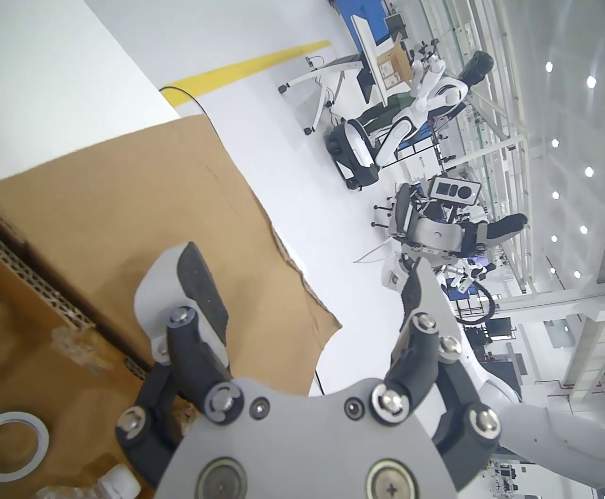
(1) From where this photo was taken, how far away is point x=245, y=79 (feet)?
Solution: Maybe 5.5 ft.
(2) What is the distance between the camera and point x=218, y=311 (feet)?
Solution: The depth is 0.3 ft.
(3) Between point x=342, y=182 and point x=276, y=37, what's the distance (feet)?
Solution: About 5.3 ft, straight-line.
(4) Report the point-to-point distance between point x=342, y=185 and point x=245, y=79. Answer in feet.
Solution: Roughly 4.4 ft.
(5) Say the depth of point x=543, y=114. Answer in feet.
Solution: Somewhere near 13.3 ft.
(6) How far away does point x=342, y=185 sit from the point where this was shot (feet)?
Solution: Looks like 8.3 ft.
